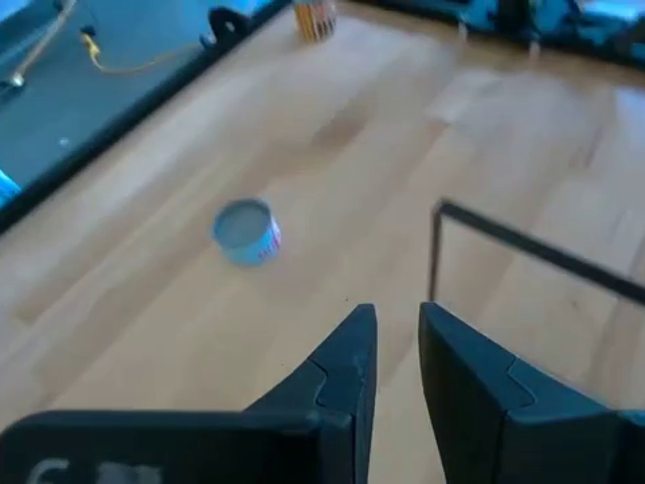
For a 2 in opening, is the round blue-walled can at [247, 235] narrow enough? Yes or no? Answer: No.
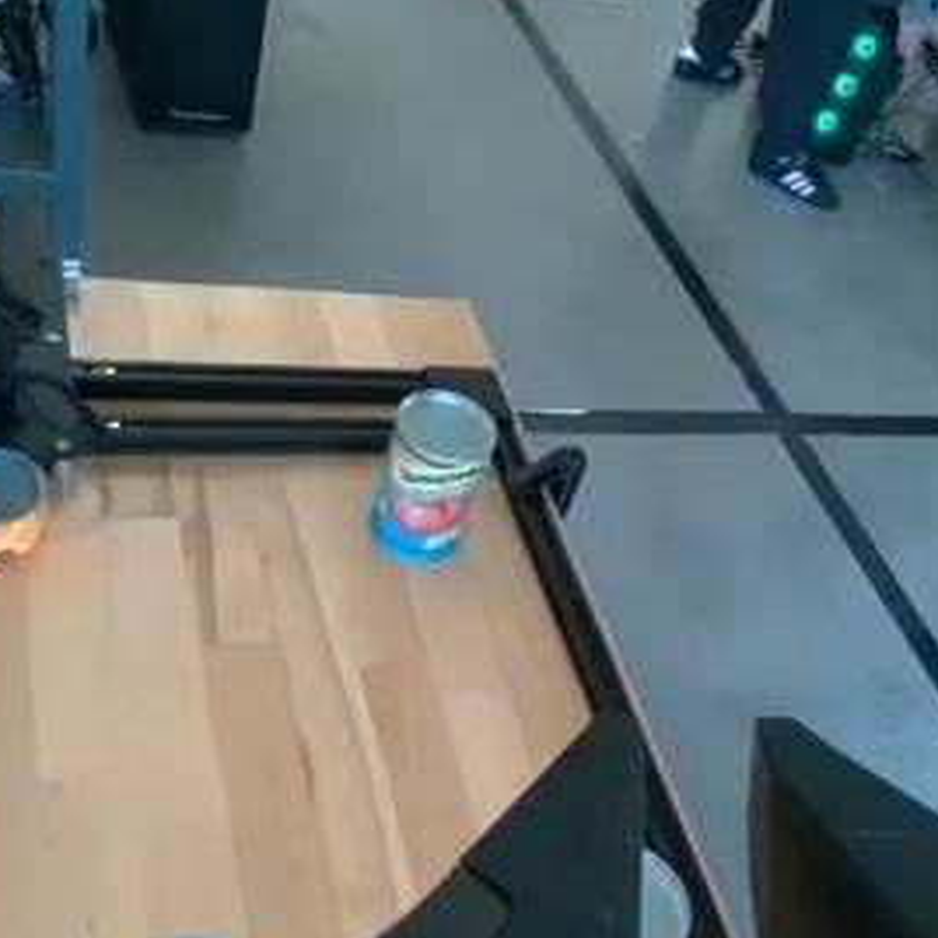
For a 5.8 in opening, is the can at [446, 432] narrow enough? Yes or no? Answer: Yes.
